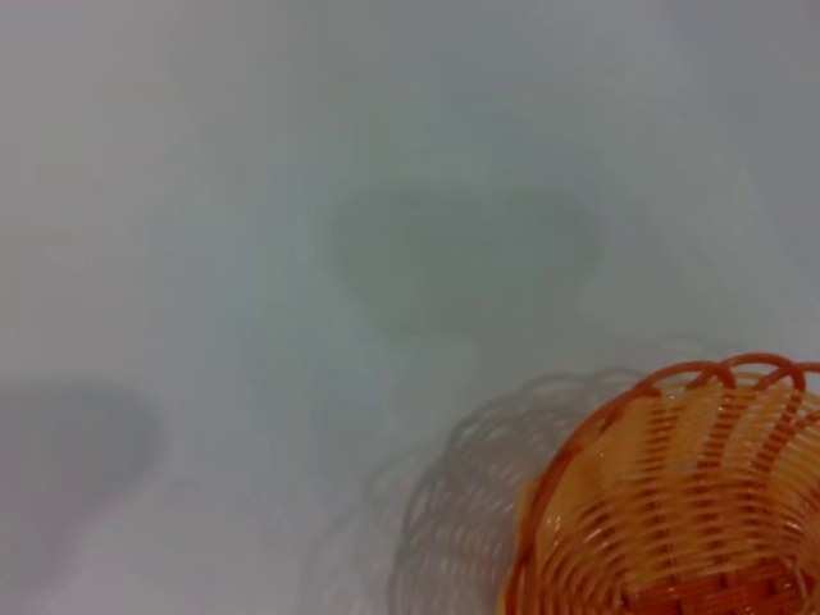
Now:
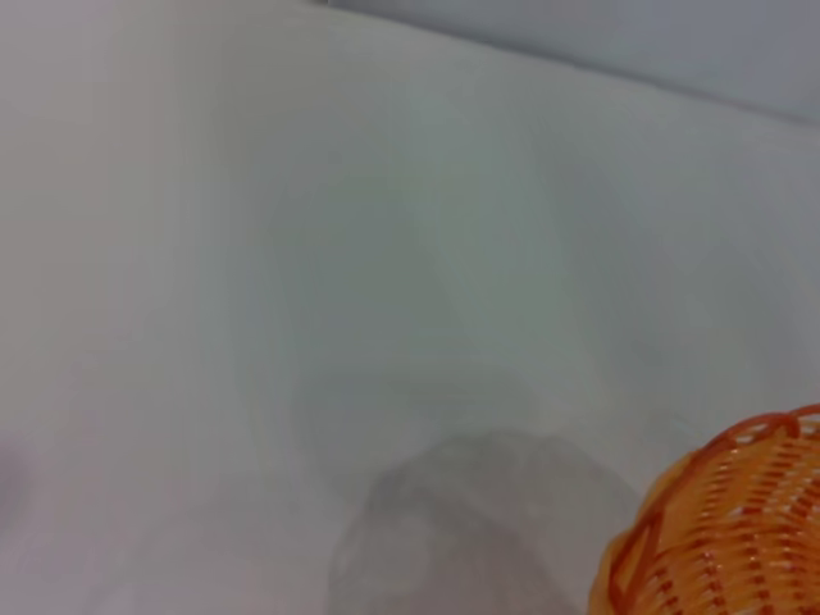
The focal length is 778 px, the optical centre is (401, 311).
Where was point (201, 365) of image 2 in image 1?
[238, 38]
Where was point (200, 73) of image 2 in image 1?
out of view
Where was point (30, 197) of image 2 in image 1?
out of view
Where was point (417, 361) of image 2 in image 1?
[447, 17]
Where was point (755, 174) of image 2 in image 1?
out of view
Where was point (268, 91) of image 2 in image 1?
out of view
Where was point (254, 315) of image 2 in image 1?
out of view
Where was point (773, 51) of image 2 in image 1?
out of view
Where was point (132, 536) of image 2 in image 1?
[217, 189]
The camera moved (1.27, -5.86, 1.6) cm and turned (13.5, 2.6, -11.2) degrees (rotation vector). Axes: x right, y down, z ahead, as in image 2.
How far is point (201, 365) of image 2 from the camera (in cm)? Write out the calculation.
Match in image 1: (238, 38)
Lens distortion: small
Without the rotation = (238, 38) rotated by (-13.5, -2.6, 11.2) degrees = (247, 201)
Parallax in y = 201 − 365 = -164 px
Pixels from centre = 201 − 311 = -110 px
Depth = (focal length × move down − pixels from centre × move ahead) / parallax = (778 × (-5.86) − (-110) × 1.6) / (-164) = (-4559.08 − (-176)) / (-164) = -4383.08 / (-164) = 26.7 cm
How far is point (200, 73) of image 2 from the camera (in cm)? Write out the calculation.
Match in image 1: out of view, so can't triangulate
Depth ≈ 33.3 cm
